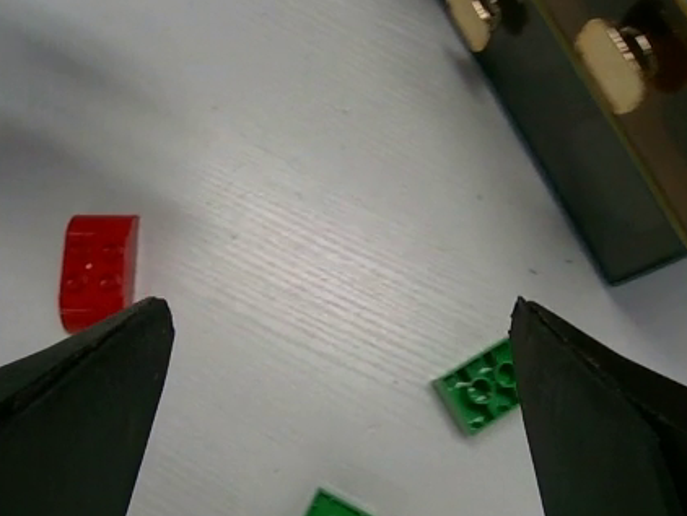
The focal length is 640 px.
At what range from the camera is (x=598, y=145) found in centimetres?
30.2

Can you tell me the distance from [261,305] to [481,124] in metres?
0.165

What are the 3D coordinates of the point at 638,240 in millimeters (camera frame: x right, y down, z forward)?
(144, -9, 304)

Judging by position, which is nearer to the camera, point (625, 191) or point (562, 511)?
point (562, 511)

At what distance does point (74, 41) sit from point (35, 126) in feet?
0.184

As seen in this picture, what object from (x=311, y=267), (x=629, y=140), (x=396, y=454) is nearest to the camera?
(x=629, y=140)

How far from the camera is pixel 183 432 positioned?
322mm

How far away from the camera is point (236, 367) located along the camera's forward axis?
33.1cm

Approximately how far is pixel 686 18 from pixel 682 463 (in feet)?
0.666

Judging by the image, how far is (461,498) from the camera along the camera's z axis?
0.321 metres

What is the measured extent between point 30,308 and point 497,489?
0.841ft

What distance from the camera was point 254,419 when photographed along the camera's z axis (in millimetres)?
325

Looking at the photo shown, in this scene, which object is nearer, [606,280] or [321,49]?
[606,280]

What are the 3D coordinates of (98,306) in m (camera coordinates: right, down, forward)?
(-0.120, 0.024, 0.317)

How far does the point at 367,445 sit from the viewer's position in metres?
0.325

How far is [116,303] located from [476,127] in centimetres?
22.1

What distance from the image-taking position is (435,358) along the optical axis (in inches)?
13.29

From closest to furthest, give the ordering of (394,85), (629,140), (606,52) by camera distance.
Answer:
(606,52)
(629,140)
(394,85)

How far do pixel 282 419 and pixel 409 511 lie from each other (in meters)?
0.078

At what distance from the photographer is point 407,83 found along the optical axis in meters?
0.375

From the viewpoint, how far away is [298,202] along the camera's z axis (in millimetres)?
354

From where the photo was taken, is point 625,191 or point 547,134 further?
point 547,134

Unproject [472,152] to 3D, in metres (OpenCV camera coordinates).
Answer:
(0.075, -0.062, 0.367)
